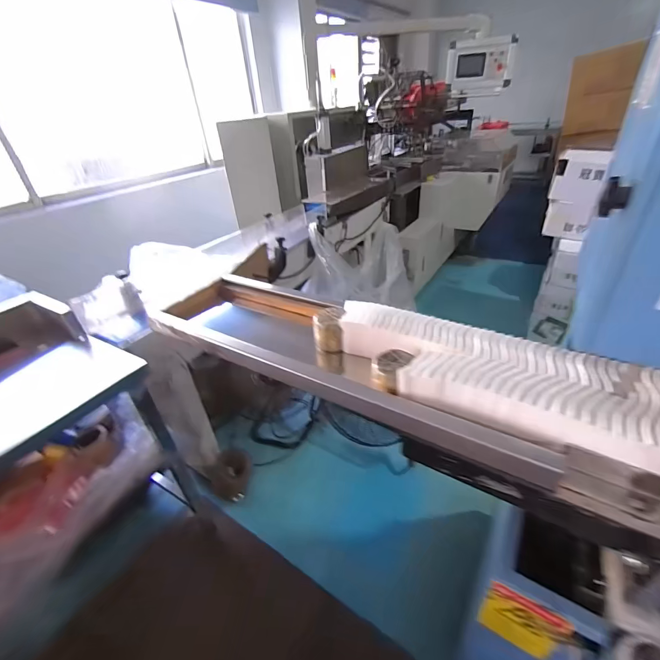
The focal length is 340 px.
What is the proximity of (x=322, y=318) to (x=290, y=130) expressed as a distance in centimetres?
228.8

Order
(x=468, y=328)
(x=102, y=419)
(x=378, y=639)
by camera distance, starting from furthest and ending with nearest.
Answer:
1. (x=378, y=639)
2. (x=102, y=419)
3. (x=468, y=328)

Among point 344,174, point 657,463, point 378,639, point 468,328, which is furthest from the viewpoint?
point 344,174

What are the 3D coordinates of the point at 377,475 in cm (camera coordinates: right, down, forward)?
(23.6, 71.9, 169.2)

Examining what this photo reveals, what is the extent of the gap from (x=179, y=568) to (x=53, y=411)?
733 millimetres

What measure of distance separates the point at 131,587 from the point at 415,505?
1166 mm

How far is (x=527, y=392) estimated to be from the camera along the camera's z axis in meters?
0.555

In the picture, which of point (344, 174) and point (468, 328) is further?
point (344, 174)

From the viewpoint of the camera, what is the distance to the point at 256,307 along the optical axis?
1261mm

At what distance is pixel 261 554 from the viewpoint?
1388 mm

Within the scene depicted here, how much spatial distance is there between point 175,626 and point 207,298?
3.630 ft

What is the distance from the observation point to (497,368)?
0.610 meters

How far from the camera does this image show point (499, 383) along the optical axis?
0.576 m

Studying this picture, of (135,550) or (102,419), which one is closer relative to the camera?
(102,419)

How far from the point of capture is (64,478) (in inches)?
35.71

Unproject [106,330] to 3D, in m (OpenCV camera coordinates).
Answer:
(-0.744, 0.001, 1.139)

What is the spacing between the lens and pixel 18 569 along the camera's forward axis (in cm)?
76.8

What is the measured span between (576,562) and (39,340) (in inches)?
58.73

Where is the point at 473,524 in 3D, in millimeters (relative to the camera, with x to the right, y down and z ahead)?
(629, 852, 1501)

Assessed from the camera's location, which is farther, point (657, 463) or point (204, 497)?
point (204, 497)

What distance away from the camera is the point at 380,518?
163.6cm

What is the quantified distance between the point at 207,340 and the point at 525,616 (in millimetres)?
808

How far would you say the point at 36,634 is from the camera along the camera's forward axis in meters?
1.186
